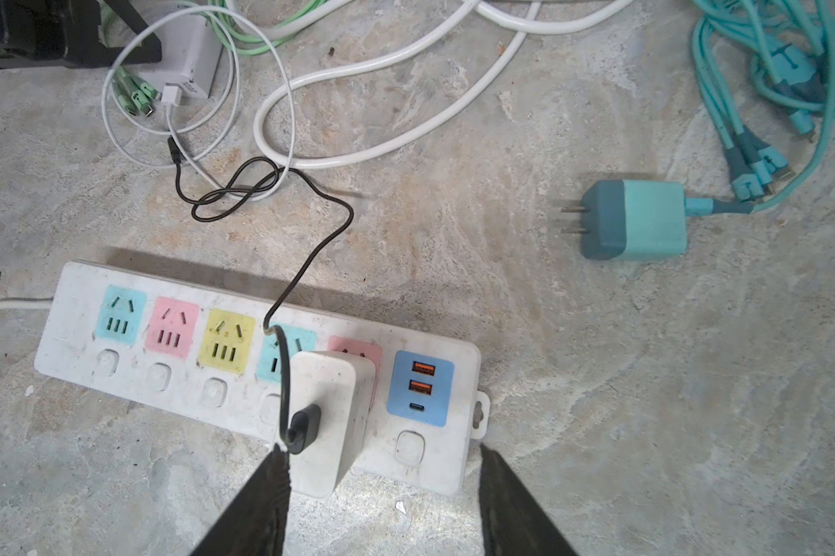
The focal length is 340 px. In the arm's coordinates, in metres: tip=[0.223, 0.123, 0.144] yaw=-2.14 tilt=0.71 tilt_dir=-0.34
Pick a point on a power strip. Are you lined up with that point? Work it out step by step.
Power strip: pixel (165, 343)
Where the gripper would land if lowered straight down: (413, 412)
Error right in the image ≈ -0.163 m
Error up in the image ≈ 0.038 m
Image right, in the arm's axes = (cos(yaw), sin(yaw)) = (cos(-2.14), sin(-2.14)) = (-0.539, -0.842)
Image up, in the arm's axes = (-sin(yaw), cos(yaw)) = (0.842, -0.539)
Move = error right × image right + error up × image up = -0.163 × (-0.539, -0.842) + 0.038 × (0.842, -0.539) = (0.120, 0.117) m
Goal = tip + move = (0.223, 0.123) + (0.120, 0.117) = (0.343, 0.240) m
Distance to move = √(0.120² + 0.117²) = 0.168 m
Lined up (within 0.02 m)? 0.168 ≥ 0.02, so no
